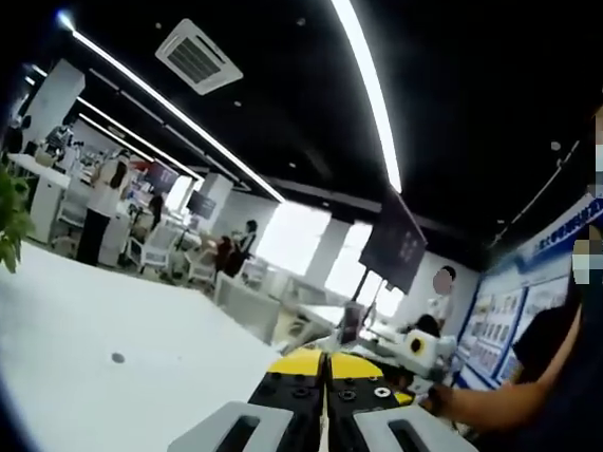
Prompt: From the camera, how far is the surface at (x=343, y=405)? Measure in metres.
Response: Roughly 0.054m.

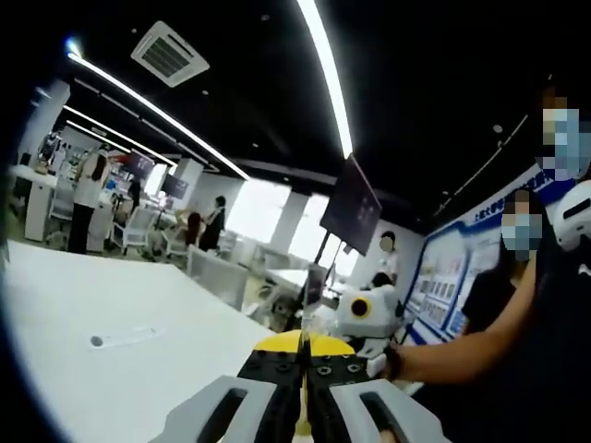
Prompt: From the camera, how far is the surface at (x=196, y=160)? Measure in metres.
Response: Roughly 5.083m.

